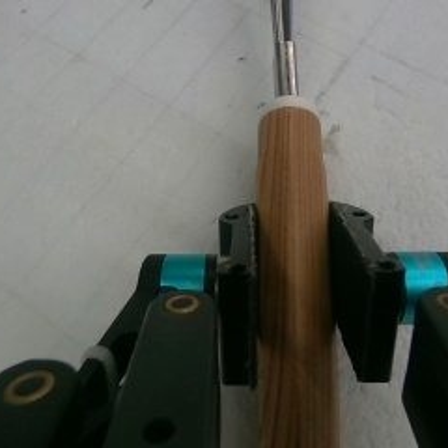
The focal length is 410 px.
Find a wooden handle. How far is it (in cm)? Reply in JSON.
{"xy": [294, 232], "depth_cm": 8.5}
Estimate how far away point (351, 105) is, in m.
0.13
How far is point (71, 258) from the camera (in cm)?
11.0
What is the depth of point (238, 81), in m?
0.13
